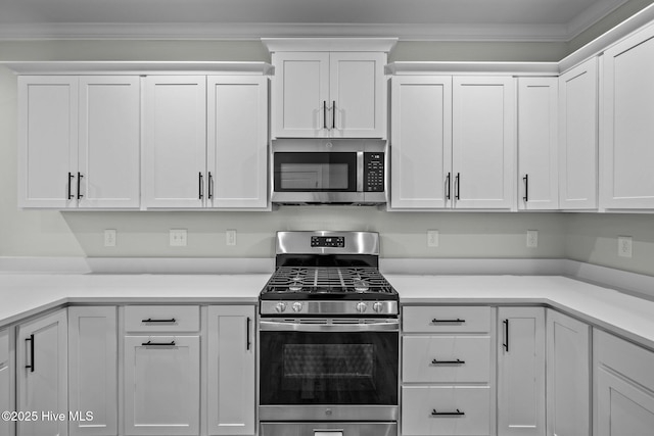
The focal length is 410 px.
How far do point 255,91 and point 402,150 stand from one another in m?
1.00

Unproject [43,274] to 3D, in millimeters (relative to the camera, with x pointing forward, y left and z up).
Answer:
(2863, 2000, -396)

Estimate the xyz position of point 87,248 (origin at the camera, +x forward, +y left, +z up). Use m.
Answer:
(2.92, 1.72, -0.22)

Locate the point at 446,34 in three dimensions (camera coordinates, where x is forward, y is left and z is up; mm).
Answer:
(2902, -851, 1315)

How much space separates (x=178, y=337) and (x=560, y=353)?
6.55ft

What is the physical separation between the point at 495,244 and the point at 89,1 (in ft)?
10.3

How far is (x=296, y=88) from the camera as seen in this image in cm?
254

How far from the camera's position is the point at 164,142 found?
2574 millimetres

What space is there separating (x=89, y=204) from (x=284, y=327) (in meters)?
1.50

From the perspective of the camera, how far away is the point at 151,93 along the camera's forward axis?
2.57m

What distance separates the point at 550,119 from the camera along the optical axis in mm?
2570

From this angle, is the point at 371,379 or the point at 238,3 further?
the point at 238,3

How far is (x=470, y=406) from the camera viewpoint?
2.20m

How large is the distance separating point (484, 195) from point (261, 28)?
1.91 meters

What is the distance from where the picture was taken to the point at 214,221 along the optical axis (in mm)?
2926

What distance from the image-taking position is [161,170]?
257 cm

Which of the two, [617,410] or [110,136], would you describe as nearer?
[617,410]

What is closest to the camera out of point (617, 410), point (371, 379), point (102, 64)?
point (617, 410)

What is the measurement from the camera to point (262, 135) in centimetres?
257

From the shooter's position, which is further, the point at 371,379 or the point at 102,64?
the point at 102,64

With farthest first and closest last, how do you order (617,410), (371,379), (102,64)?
1. (102,64)
2. (371,379)
3. (617,410)

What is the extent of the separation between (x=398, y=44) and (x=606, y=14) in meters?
1.29

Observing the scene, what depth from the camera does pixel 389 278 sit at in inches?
109
